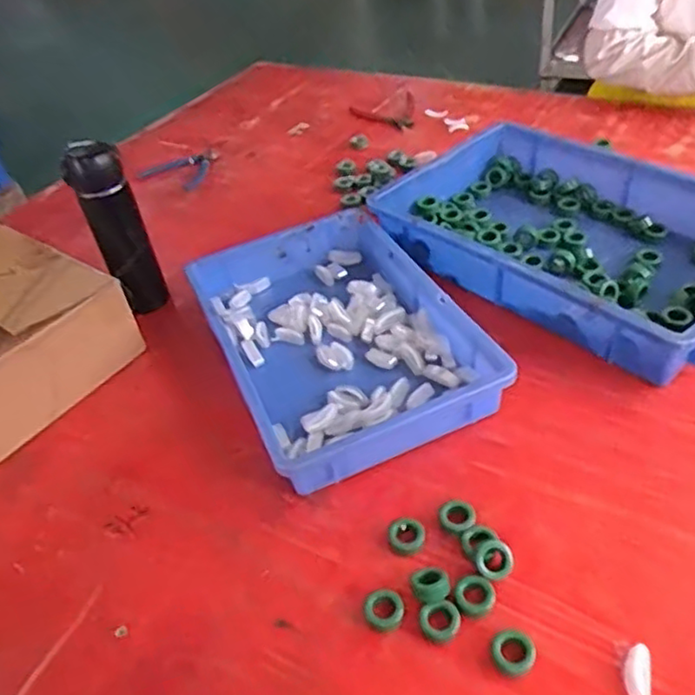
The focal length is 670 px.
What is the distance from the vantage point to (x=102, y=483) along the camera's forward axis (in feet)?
2.19

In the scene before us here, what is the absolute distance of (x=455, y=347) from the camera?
701 mm

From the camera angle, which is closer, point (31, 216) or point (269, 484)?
point (269, 484)

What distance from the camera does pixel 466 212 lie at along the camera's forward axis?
900 millimetres

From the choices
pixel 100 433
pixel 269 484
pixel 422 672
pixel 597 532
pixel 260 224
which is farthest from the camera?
pixel 260 224

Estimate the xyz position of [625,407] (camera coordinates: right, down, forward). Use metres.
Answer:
(0.275, 0.059, 0.660)

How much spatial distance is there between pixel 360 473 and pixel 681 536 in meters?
0.28

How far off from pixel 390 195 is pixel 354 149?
28.9 cm

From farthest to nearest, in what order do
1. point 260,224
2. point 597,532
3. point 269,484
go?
point 260,224 → point 269,484 → point 597,532

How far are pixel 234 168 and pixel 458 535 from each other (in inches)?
31.02

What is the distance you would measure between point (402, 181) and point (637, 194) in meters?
0.30

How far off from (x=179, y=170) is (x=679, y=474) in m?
0.88

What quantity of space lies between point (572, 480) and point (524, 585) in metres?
0.12

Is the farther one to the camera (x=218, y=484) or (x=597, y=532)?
(x=218, y=484)

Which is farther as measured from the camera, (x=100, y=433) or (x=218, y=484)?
(x=100, y=433)

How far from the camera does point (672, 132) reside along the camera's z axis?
1037 millimetres

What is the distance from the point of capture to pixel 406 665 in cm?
49.4

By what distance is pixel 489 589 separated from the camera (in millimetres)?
522

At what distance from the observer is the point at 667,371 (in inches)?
25.65

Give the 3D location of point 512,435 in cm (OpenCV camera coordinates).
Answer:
(15.8, 8.5, 64.2)

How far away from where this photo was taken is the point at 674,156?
99.6cm

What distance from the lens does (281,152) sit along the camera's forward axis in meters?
1.14

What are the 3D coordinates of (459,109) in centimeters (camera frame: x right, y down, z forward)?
(19.8, -42.1, 118.3)
